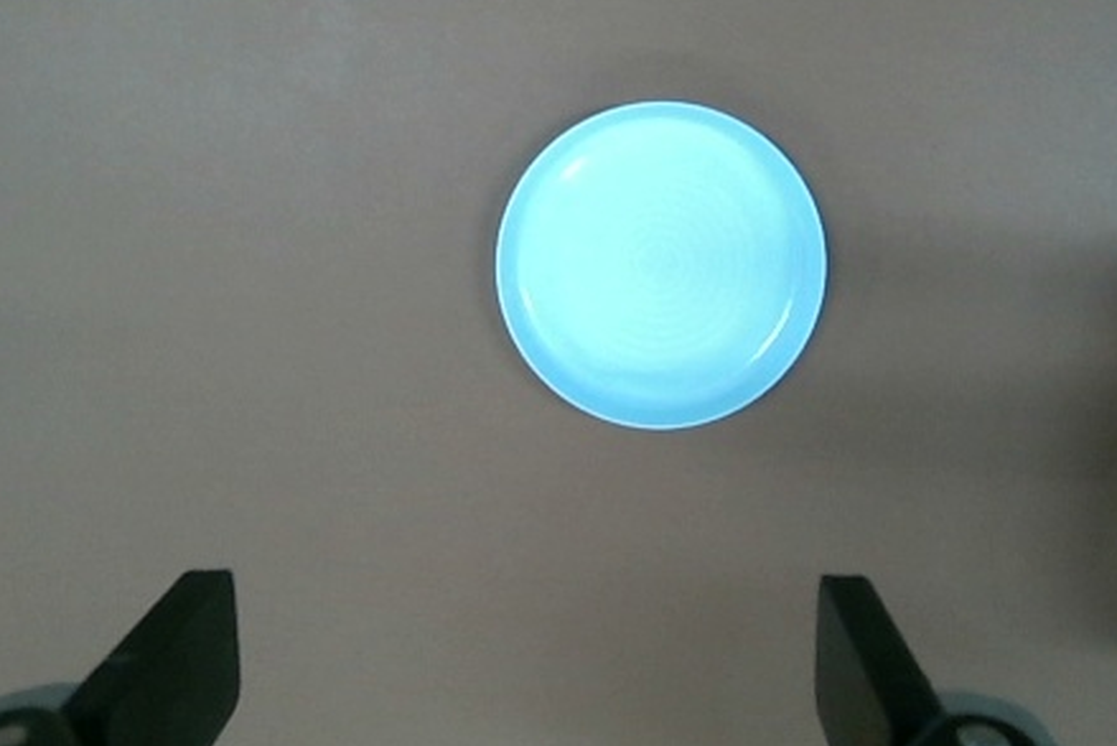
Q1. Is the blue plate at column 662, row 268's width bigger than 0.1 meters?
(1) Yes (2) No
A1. 1

